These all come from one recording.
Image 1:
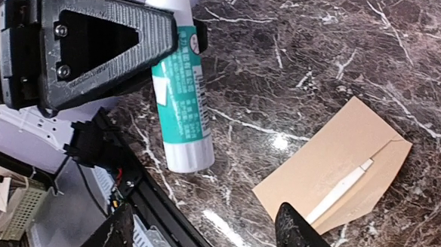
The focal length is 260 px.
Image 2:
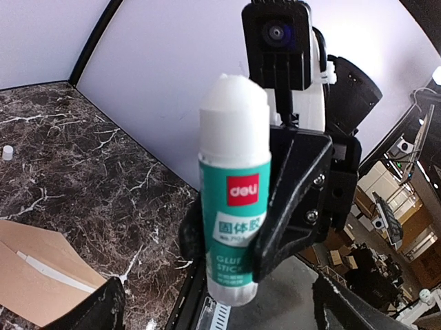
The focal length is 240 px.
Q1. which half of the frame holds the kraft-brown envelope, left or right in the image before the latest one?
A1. right

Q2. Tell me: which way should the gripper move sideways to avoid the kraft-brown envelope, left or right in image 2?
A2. right

